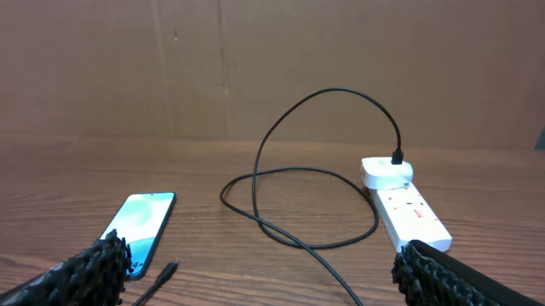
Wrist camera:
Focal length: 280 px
Estimate the distance between the camera and the spot at (20, 251). [meters] Tell me briefly.
0.342 m, roughly.
Out of the spot at (324, 54) and the spot at (123, 108), which one is the farther away? Answer in a sentence.
The spot at (123, 108) is farther.
Which is the more distant of the spot at (179, 178) and the spot at (533, 150)? Answer in a sentence.
It's the spot at (533, 150).
Can you tell how far the spot at (188, 60) is from the camera? [meters] Answer in a sentence.
The camera is 0.588 m from the spot at (188, 60).
What's the range from the camera to the spot at (250, 14)? [meters] Answer in a sentence.
I'd say 0.535 m.
what's the real distance the spot at (250, 14) to the spot at (533, 150)
[meters] Tell me briefly.
Around 0.638 m.
Estimate the true distance between the spot at (123, 108) and the spot at (188, 60). [meters] Tell me briefly.
Somewhere around 0.210 m.
